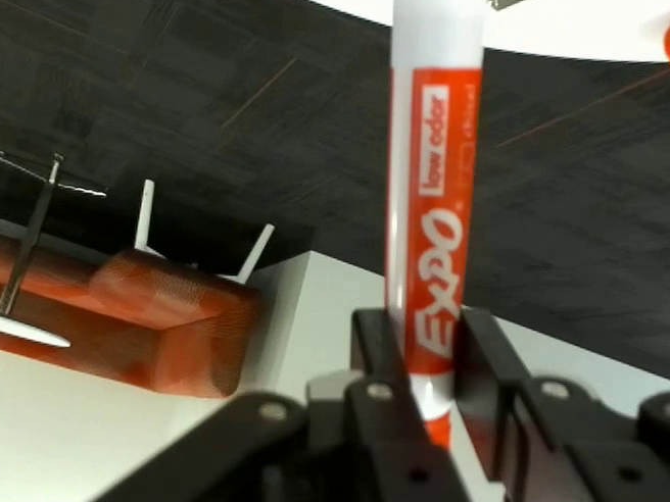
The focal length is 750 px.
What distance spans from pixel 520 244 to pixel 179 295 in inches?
86.44

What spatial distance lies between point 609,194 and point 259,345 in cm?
264.7

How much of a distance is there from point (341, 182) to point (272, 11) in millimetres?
1359

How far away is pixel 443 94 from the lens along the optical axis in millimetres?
155

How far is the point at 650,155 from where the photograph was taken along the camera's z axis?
8.020ft

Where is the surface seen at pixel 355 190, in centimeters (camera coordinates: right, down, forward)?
(9.2, -27.8, 346.4)

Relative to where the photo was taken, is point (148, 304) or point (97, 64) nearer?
point (97, 64)

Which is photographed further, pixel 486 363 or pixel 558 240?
pixel 558 240

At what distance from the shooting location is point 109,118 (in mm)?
3255

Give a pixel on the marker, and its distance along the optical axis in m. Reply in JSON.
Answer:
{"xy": [437, 151], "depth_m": 0.158}

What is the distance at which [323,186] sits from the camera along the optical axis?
138.02 inches

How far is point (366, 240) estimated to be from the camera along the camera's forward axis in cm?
423.9

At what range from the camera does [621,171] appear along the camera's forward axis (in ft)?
8.563

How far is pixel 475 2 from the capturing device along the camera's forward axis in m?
0.152

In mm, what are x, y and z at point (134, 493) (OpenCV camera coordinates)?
(-27, 33, 98)

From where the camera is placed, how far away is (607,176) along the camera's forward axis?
267.3 centimetres

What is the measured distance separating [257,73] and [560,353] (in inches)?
143.27

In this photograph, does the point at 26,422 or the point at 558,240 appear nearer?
the point at 558,240
